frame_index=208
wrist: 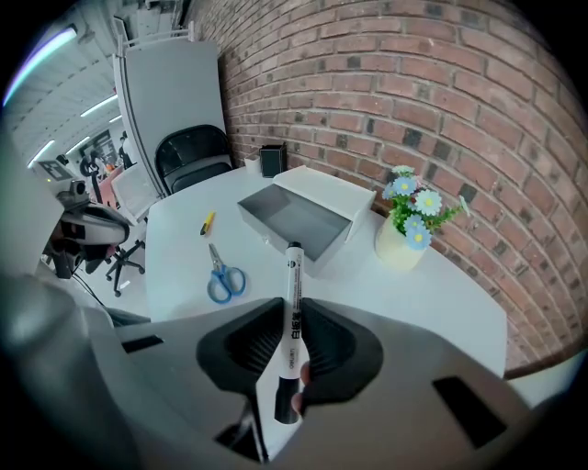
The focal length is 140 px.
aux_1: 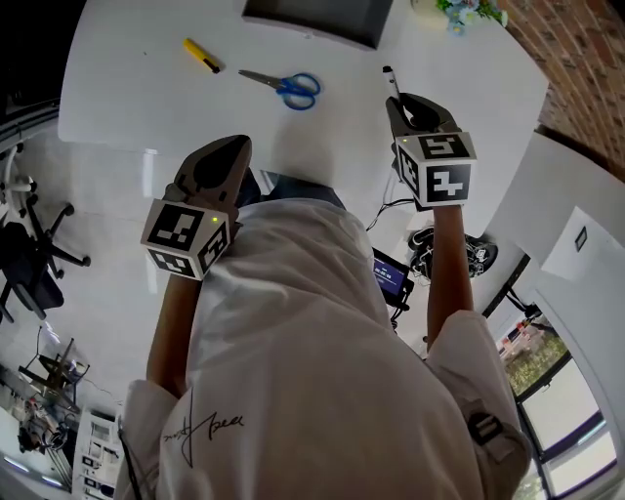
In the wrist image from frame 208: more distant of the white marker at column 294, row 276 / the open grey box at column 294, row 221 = the open grey box
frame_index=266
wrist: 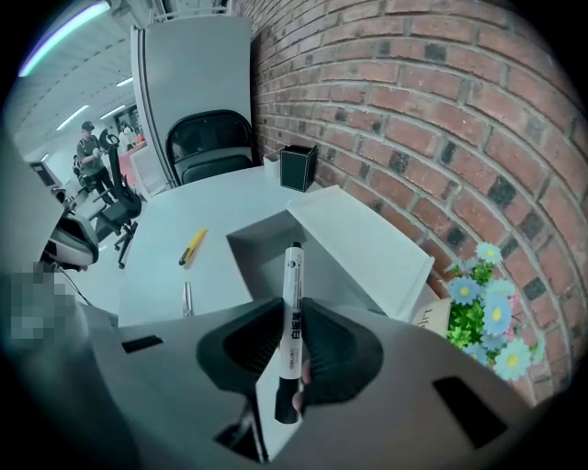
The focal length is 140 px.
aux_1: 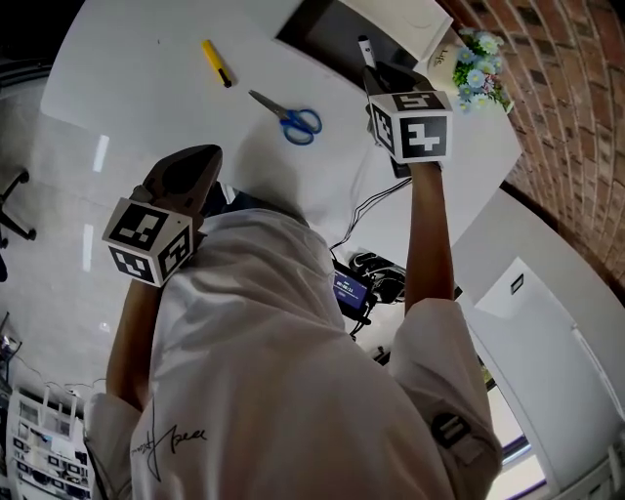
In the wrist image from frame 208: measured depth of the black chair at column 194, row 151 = 0.608 m
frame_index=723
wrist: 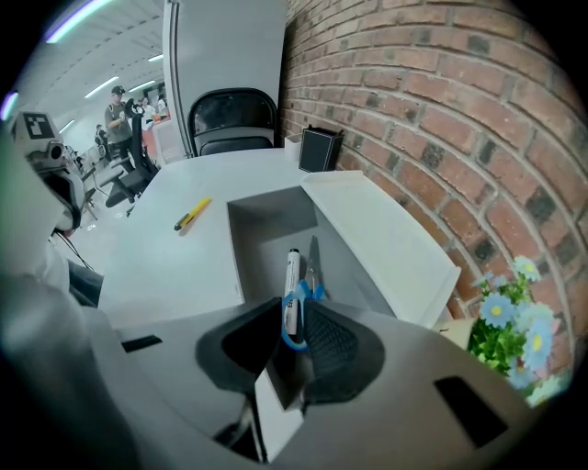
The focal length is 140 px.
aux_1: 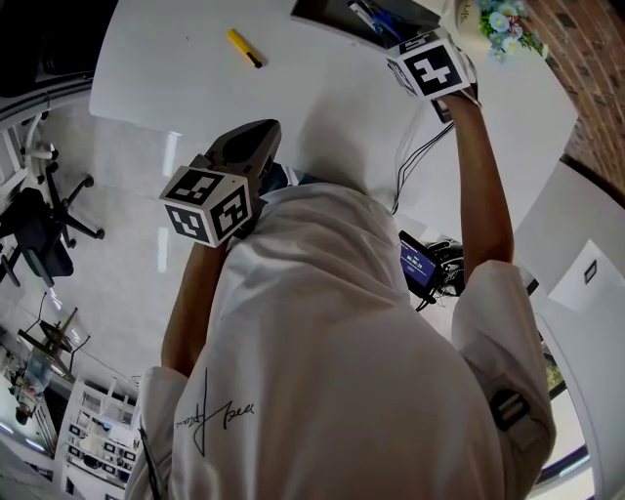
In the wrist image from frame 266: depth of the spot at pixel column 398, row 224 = 0.277 m
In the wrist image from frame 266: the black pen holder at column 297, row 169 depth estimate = 0.377 m
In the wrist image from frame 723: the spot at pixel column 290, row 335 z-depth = 0.124 m
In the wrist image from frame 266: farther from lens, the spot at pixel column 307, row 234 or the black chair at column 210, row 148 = the black chair at column 210, row 148
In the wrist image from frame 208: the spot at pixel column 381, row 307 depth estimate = 0.203 m
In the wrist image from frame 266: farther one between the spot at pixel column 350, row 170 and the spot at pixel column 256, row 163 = the spot at pixel column 256, row 163
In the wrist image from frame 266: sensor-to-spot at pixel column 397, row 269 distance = 0.166 m
